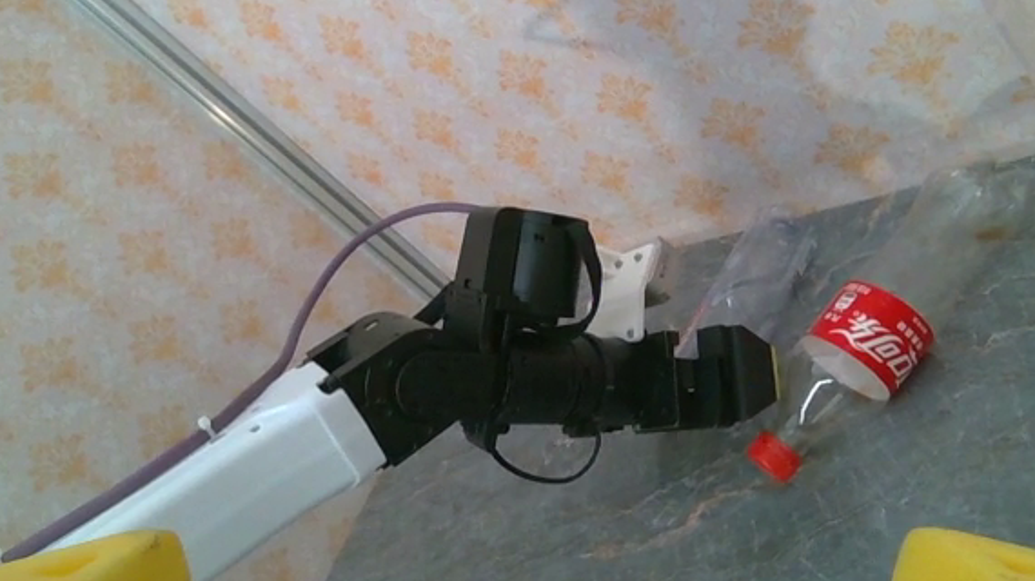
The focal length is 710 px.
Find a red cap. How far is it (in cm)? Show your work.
Location: (776, 452)
Opposite edges: (753, 441), (795, 472)
Size in pixels = √((795 − 753)² + (472 − 441)²) = 52 px
Physical size ≈ 3.0 cm
Depth = focal length × physical size ÷ size in pixels = 710 × 3.0 ÷ 52 = 41.0 cm
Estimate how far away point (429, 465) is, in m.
0.76
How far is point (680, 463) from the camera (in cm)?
52.6
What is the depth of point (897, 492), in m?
0.40
